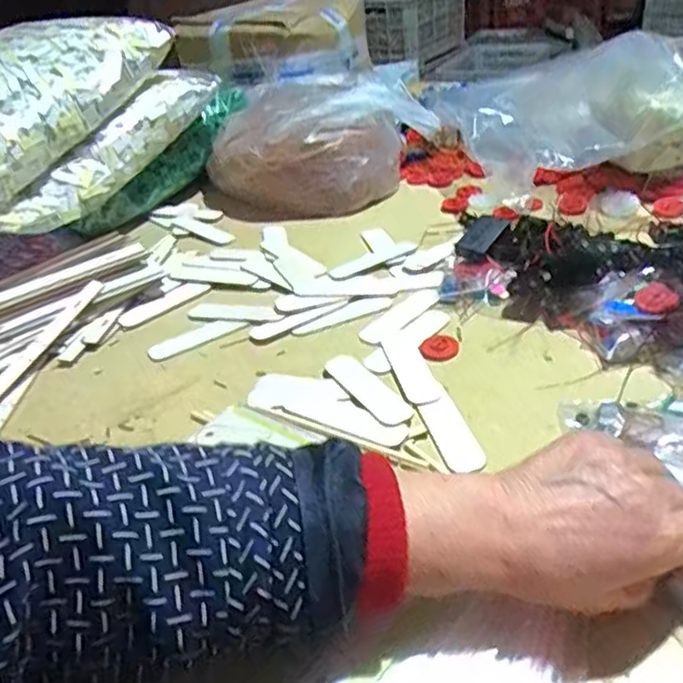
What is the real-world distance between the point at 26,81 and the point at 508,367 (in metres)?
0.571

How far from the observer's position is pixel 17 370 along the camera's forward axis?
0.599 meters

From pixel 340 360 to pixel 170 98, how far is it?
463 mm

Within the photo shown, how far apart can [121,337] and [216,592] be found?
41.3 centimetres

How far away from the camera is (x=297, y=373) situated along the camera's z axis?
22.33 inches

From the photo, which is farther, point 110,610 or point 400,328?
point 400,328

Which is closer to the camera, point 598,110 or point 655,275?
point 655,275

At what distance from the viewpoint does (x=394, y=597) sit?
298 millimetres

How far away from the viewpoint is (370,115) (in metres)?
0.825

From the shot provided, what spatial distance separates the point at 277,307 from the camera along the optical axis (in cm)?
64.3

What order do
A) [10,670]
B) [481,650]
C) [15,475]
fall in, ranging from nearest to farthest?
[10,670], [15,475], [481,650]

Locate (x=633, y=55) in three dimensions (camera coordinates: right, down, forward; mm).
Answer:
(327, -320, 739)

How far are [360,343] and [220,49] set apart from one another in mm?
643

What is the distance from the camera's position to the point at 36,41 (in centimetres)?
74.0

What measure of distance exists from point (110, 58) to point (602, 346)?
0.613m

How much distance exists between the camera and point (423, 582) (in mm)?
302

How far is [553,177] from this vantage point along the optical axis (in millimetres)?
823

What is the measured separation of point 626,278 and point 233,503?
0.442 m

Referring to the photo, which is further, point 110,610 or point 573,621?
point 573,621

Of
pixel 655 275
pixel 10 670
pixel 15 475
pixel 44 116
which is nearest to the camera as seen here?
pixel 10 670

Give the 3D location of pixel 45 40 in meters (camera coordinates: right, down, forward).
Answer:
(-0.336, -0.342, 0.749)

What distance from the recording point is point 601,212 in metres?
0.747

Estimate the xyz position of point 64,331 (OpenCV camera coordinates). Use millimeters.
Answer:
(-263, -9, 627)
